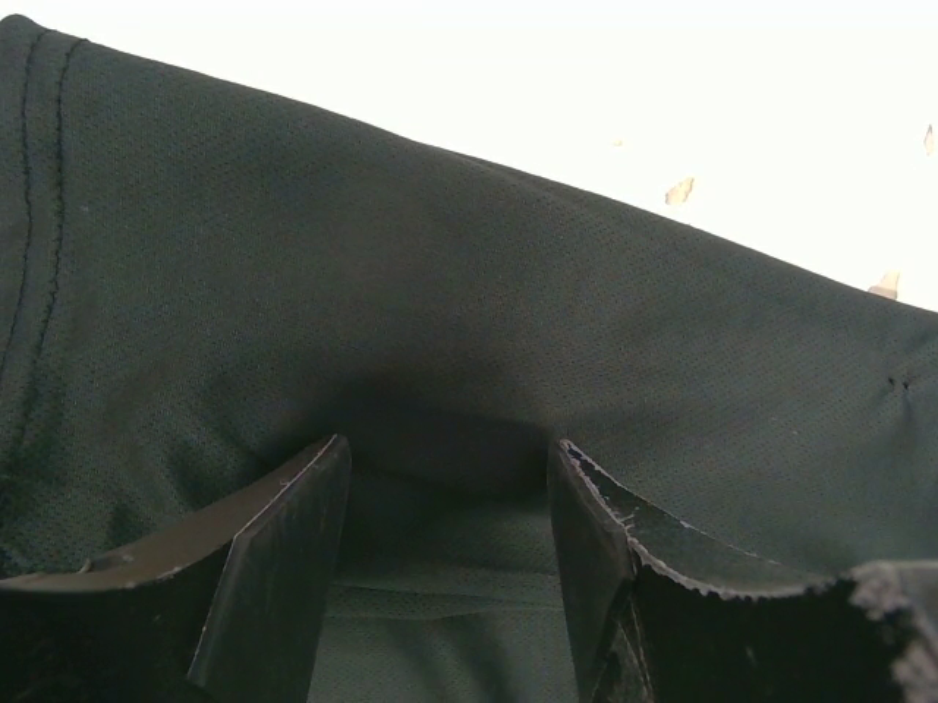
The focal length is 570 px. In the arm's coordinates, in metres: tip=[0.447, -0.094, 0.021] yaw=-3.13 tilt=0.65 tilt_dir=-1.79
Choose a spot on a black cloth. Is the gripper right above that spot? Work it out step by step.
Black cloth: at (245, 274)
Where the gripper would land: (446, 448)
Offset right in the picture: about -0.045 m
Offset up in the picture: about 0.046 m
Picture right, in the arm's axes = (cos(yaw), sin(yaw)) = (cos(-3.13), sin(-3.13)) = (-1.000, -0.012)
Picture up, in the arm's axes = (-sin(yaw), cos(yaw)) = (0.012, -1.000)
Move = offset right * picture right + offset up * picture up = -0.045 * (-1.000, -0.012) + 0.046 * (0.012, -1.000) = (0.046, -0.045) m
Target = tip + move = (0.447, -0.094) + (0.046, -0.045) = (0.493, -0.139) m
Length of the move = sqrt(0.046^2 + (-0.045)^2) = 0.064 m
Lined up (within 0.02 m)? 0.064 >= 0.02, so no
